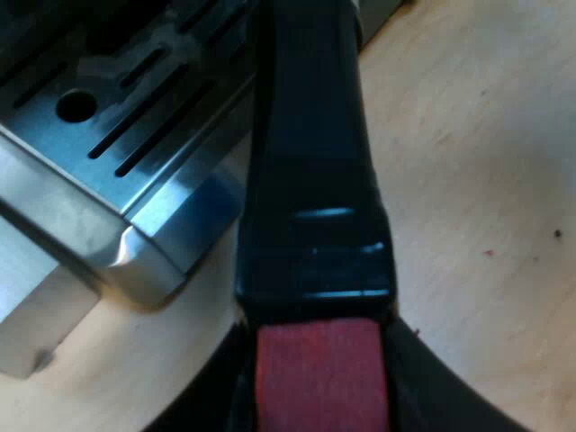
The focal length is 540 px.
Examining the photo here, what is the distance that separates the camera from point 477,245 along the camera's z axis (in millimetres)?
283

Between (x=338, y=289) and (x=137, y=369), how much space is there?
199mm

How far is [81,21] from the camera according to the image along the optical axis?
0.275m

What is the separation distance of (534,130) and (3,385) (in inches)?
12.03

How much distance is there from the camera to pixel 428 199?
11.59 inches

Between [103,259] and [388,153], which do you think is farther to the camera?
[388,153]

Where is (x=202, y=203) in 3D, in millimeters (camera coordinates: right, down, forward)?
(-42, -12, 248)

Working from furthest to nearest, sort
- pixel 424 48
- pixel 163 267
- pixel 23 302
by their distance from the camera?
pixel 424 48 → pixel 163 267 → pixel 23 302

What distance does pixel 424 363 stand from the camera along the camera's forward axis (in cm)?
9.1

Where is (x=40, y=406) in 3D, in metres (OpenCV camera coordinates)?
(-0.116, 0.080, 0.251)

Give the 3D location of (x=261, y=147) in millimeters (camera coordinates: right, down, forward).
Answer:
(-6, -15, 97)

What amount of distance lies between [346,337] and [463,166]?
0.789 ft

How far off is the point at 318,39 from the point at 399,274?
184 millimetres

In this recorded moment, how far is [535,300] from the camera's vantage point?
0.270 metres

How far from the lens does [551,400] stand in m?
0.249

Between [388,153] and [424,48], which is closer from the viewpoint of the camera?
[388,153]

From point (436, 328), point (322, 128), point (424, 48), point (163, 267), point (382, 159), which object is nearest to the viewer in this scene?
point (322, 128)

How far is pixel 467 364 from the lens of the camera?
25.7 cm

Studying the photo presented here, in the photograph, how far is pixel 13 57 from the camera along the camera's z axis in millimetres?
264

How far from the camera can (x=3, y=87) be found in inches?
10.09

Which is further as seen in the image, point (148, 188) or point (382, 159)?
point (382, 159)

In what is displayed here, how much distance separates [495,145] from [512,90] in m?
0.042

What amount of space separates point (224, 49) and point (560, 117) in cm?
19.4
